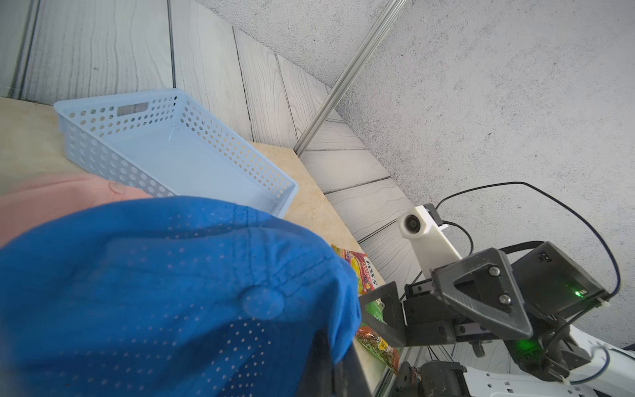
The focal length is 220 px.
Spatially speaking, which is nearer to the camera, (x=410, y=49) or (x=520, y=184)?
(x=520, y=184)

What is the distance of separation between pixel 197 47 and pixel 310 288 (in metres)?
0.559

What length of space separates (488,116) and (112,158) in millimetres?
785

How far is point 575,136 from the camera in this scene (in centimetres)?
49.4

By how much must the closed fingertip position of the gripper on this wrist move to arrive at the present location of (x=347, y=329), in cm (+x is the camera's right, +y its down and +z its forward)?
(0.8, -0.7, -0.9)

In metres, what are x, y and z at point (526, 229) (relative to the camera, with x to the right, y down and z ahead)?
(0.505, 0.043, 0.558)

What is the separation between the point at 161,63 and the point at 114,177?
0.251 m

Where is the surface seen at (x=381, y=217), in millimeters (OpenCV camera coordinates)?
(192, 22, 755)

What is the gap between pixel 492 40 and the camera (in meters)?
0.558

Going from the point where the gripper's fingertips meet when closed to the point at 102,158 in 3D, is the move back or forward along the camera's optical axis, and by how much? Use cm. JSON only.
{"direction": "forward", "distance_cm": 21.6}

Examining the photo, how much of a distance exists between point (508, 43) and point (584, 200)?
0.386 m

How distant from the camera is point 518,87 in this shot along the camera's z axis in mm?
540

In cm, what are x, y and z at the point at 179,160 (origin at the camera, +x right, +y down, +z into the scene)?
(-30.3, -9.6, 46.1)

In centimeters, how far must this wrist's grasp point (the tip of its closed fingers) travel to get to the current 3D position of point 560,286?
26.3

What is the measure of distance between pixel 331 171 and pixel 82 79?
62.9 centimetres

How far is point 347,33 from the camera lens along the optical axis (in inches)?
25.98

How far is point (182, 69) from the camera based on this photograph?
46.6 centimetres

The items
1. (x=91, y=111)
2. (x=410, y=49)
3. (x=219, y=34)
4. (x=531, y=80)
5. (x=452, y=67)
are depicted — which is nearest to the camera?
(x=91, y=111)

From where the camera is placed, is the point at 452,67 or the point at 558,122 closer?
the point at 558,122

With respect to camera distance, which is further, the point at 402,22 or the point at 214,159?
the point at 402,22

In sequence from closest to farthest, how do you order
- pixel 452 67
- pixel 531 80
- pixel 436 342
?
pixel 436 342
pixel 531 80
pixel 452 67

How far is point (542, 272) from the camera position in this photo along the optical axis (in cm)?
22.5

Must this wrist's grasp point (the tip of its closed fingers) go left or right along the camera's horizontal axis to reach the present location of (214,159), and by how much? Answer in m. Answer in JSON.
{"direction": "left", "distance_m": 0.263}

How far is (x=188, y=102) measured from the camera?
48.3cm

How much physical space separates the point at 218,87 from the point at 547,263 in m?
0.663

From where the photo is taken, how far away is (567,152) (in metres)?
0.503

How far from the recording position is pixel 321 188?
84.9 centimetres
